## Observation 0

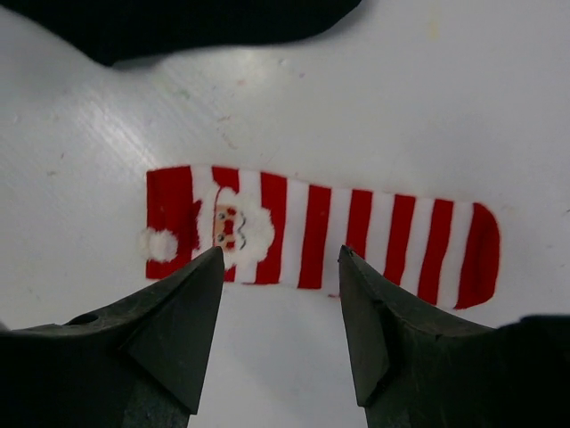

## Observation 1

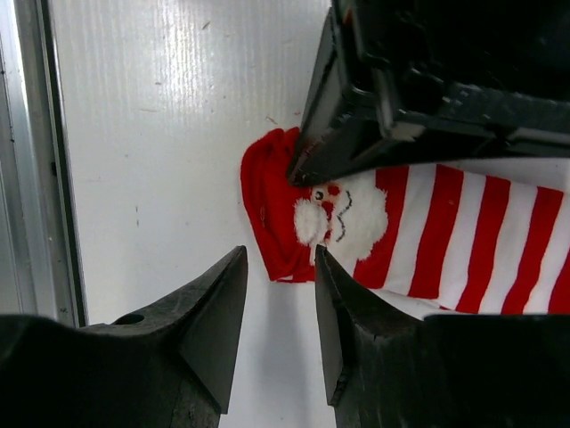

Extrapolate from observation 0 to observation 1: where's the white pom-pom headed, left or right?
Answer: Right
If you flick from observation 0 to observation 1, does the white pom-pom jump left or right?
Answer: Right
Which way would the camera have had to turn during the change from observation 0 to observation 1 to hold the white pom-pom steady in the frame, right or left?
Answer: Right
